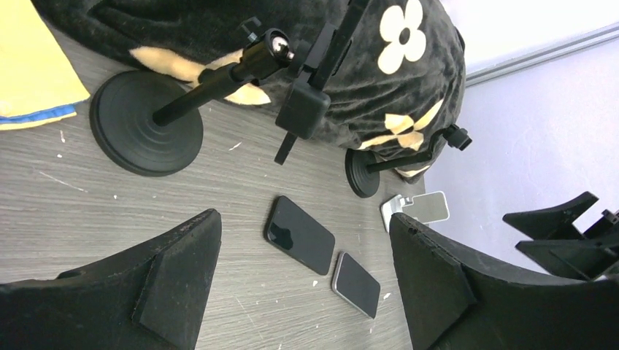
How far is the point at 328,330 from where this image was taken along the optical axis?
0.494 m

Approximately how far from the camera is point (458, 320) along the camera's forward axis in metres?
0.079

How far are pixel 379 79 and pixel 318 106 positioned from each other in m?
0.278

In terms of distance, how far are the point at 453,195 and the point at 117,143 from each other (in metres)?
0.854

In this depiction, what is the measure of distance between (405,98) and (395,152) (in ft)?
0.538

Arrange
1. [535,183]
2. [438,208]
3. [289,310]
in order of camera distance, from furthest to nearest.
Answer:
1. [535,183]
2. [438,208]
3. [289,310]

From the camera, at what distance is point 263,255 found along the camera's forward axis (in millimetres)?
422

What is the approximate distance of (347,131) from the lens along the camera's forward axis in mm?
526

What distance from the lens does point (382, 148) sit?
24.14 inches

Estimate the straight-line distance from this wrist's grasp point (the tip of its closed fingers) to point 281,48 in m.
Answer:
0.123

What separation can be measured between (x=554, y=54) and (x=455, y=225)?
0.505 meters

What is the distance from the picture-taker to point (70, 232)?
10.47 inches

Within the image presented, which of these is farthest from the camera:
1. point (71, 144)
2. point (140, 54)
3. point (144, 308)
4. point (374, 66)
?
point (374, 66)

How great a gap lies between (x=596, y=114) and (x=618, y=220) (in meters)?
0.474

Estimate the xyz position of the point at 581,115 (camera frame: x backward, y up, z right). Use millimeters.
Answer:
(-750, 148, 655)

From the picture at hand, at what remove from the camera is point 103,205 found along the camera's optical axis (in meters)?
0.289

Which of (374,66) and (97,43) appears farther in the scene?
(374,66)

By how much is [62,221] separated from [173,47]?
0.610ft

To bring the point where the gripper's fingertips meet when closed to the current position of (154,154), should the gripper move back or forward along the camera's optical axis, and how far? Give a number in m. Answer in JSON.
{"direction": "forward", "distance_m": 0.167}

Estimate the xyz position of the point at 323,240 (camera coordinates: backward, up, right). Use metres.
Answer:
(-0.514, -0.103, 0.024)

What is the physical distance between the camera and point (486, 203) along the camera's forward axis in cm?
84.6

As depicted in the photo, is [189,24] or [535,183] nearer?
[189,24]

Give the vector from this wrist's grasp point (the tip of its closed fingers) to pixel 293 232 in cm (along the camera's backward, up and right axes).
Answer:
(-31.1, -6.4, -2.1)

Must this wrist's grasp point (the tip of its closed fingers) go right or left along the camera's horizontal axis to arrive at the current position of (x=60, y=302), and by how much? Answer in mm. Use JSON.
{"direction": "left", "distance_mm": 39}

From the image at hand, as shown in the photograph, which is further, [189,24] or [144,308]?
[189,24]

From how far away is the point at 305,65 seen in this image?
0.619 feet

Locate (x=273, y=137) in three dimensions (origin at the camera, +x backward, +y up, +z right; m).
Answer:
(-0.477, 0.060, -0.054)
